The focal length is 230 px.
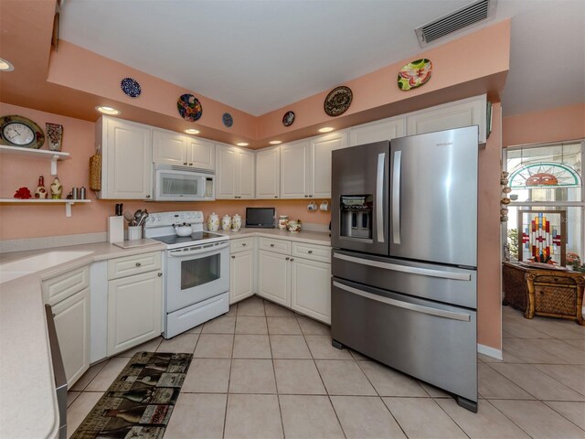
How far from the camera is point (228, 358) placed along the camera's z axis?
205 cm

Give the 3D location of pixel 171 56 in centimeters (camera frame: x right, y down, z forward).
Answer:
(-98, -133, 191)

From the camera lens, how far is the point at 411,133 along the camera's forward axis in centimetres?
214

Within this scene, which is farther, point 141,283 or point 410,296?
point 141,283

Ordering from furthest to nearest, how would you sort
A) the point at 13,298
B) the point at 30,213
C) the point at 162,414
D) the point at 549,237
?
the point at 549,237 > the point at 30,213 > the point at 162,414 > the point at 13,298

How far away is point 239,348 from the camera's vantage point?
218 centimetres

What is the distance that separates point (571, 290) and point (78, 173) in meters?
5.49

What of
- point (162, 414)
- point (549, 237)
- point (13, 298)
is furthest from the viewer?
point (549, 237)

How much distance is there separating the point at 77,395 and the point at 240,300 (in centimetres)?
167

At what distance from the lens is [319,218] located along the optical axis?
10.7ft

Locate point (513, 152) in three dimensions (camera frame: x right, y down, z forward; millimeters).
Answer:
(3060, -931, 3258)

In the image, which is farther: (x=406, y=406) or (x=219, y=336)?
(x=219, y=336)

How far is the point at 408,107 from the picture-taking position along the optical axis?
209 cm

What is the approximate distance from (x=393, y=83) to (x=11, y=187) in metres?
3.35

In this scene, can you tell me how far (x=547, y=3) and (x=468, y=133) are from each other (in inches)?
35.1

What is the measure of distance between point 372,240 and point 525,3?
5.68 ft

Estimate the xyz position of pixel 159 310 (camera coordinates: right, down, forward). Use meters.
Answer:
(-1.27, 0.87, 2.25)

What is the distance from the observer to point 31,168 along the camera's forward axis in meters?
2.08

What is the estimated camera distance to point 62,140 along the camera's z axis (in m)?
2.22

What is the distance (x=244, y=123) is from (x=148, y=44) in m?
1.32

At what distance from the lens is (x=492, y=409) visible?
1556 mm

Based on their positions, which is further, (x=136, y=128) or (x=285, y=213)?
(x=285, y=213)

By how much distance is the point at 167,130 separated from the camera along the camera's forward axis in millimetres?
2627
